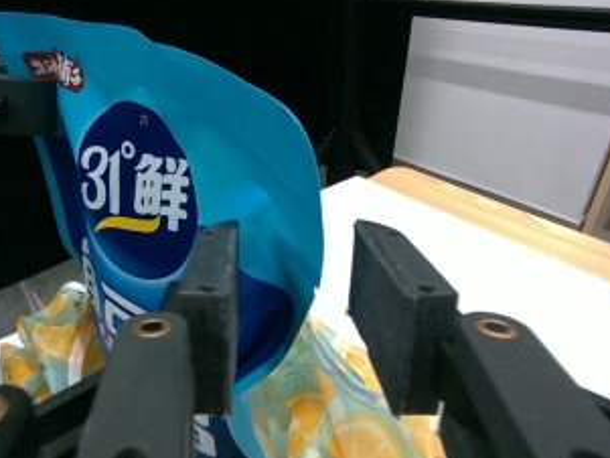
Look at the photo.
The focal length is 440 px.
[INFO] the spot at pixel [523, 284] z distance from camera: 412 mm
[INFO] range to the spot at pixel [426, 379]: 81 mm
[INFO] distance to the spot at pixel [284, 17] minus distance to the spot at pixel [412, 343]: 1214 mm
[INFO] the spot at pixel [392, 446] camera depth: 180 mm
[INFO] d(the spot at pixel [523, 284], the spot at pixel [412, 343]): 378 mm
